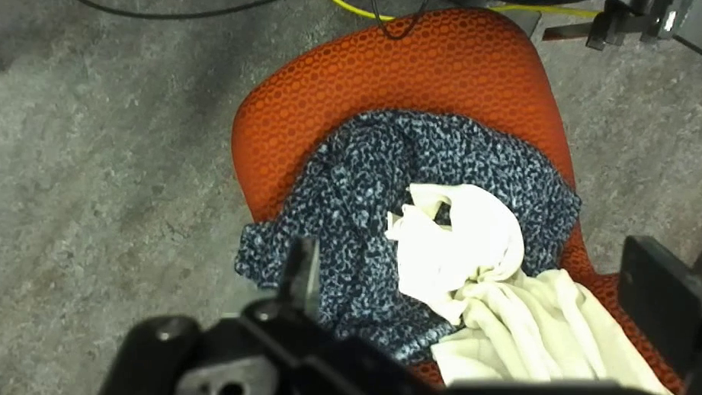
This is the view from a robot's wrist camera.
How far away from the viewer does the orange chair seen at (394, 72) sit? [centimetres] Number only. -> 80.5
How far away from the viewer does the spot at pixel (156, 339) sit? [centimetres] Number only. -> 10.6
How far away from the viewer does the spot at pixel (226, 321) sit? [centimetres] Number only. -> 12.1
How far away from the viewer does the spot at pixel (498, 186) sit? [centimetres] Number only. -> 77.8
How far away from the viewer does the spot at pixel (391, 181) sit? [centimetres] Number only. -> 74.1
